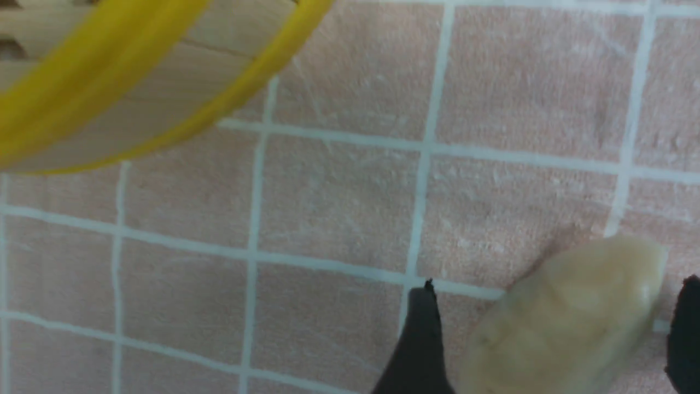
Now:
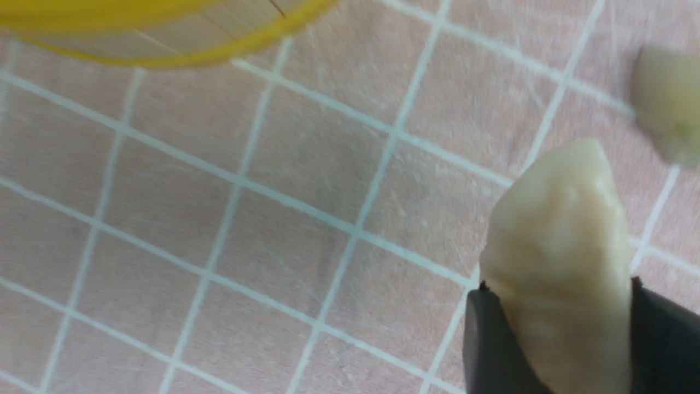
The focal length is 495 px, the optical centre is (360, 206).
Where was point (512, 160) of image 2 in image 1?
[603, 135]
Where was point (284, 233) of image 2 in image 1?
[326, 305]
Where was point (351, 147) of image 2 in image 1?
[373, 178]
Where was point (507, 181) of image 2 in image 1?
[606, 165]
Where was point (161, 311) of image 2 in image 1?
out of view
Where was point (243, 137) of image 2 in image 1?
[242, 204]
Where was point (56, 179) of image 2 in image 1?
[72, 304]
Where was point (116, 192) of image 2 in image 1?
[133, 303]
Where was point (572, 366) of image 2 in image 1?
out of view
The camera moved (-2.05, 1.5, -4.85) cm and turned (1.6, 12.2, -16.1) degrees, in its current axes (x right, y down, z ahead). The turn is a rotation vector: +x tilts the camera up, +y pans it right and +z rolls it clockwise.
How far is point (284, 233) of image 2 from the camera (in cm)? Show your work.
Same point in image 1: (326, 305)
Lens distortion: small
Without the rotation = (326, 305) rotated by (-1.6, -12.2, 16.1) degrees = (188, 295)
Parallax in x = 188 − 284 = -96 px
Pixels from centre = 188 − 360 = -172 px
Depth = (focal length × move right − pixels from centre × move ahead) ÷ parallax = (495 × (-2.05) − (-172) × (-4.85)) ÷ (-96) = (-1014.75 − 834.2) ÷ (-96) = -1848.95 ÷ (-96) = 19.3 cm
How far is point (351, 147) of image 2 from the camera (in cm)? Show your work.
Same point in image 1: (373, 178)
Lens distortion: small
Without the rotation = (373, 178) rotated by (-1.6, -12.2, 16.1) degrees = (273, 181)
Parallax in x = 273 − 351 = -78 px
Pixels from centre = 273 − 360 = -87 px
Depth = (focal length × move right − pixels from centre × move ahead) ÷ parallax = (495 × (-2.05) − (-87) × (-4.85)) ÷ (-78) = (-1014.75 − 421.95) ÷ (-78) = -1436.7 ÷ (-78) = 18.4 cm
